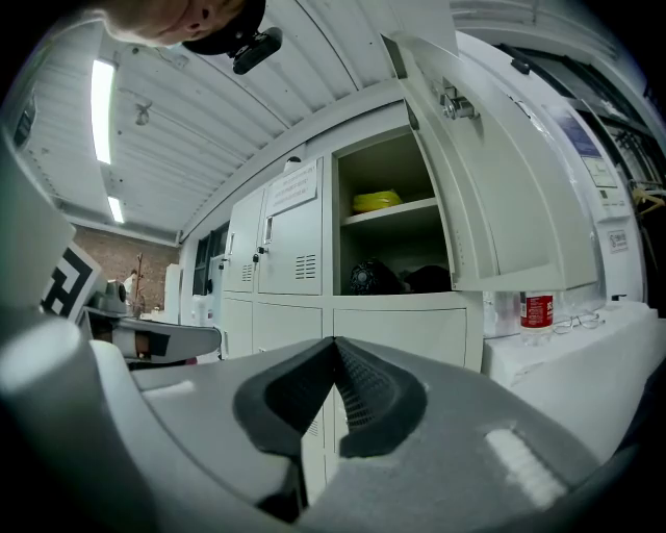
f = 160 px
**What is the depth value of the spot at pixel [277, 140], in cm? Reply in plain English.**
Looking through the camera, the spot at pixel [277, 140] is about 125.6 centimetres away.

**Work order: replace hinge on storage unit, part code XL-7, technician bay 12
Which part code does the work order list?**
XL-7

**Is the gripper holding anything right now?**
No, nothing

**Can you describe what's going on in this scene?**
A gripper with dark textured fingertips points toward a bank of pale metal lockers, one of which stands open with a yellow item on its shelf and dark items below. To the right, a bottle and a pair of glasses rest on a white surface, and part of a person's face shows at the top. The room has a white ridged ceiling with strip lights and a brick wall in the distance.

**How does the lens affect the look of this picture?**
It is a wide fisheye view with curved lines and dark corners.

